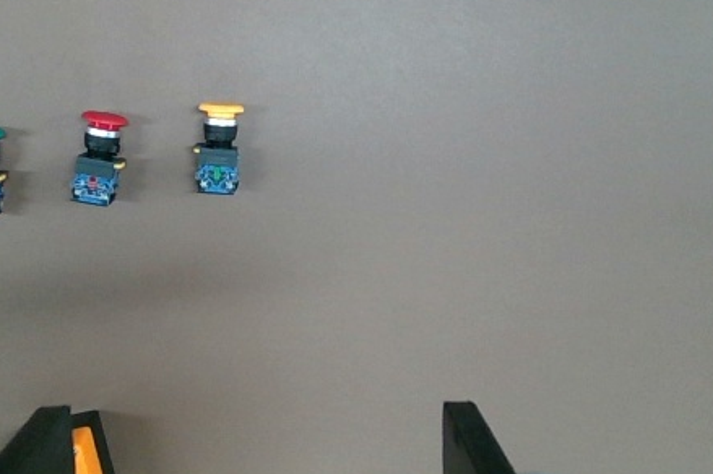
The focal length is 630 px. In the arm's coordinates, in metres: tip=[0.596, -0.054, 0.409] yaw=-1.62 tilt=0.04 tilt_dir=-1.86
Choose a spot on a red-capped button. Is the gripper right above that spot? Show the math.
Red-capped button: pixel (98, 119)
Going straight down, the gripper lands at: (266, 195)
Offset right in the picture ≈ -0.140 m
Offset up in the picture ≈ 0.072 m
Picture right, in the arm's axes = (cos(yaw), sin(yaw)) = (cos(-1.62), sin(-1.62)) = (-0.049, -0.999)
Picture up, in the arm's axes = (-sin(yaw), cos(yaw)) = (0.999, -0.049)
Move = offset right × picture right + offset up × picture up = -0.140 × (-0.049, -0.999) + 0.072 × (0.999, -0.049) = (0.079, 0.136) m
Goal = tip + move = (0.596, -0.054) + (0.079, 0.136) = (0.675, 0.082) m
Distance to move = √(0.079² + 0.136²) = 0.157 m
Lined up (within 0.02 m)? 0.157 ≥ 0.02, so no
